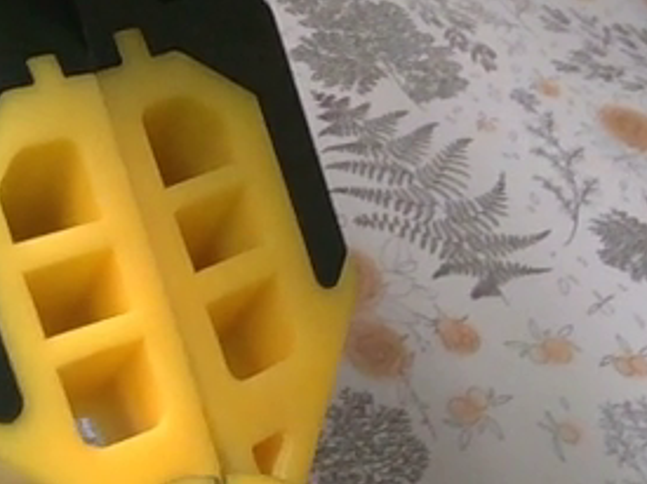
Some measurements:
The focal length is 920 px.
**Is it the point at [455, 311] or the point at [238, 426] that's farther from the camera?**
the point at [455, 311]

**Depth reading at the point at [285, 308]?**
114 millimetres

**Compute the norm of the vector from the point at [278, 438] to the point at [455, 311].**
314 millimetres

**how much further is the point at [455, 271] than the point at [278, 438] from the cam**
326 millimetres

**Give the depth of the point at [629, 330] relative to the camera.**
437 millimetres

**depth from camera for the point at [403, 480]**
352 millimetres

